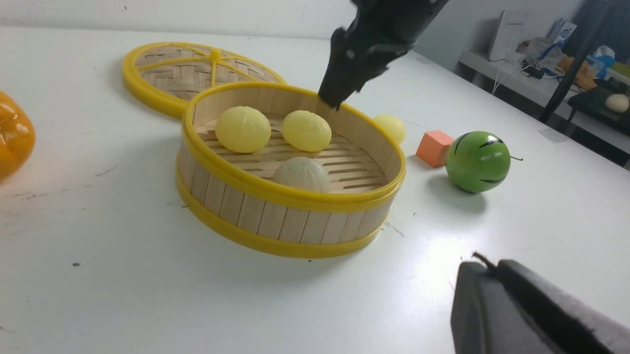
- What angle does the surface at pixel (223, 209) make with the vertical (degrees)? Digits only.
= 1
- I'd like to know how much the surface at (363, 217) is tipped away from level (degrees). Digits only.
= 89
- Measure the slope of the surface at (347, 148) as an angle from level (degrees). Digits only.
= 3
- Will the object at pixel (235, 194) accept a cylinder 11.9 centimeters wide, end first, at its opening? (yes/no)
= yes
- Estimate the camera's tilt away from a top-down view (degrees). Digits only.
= 58
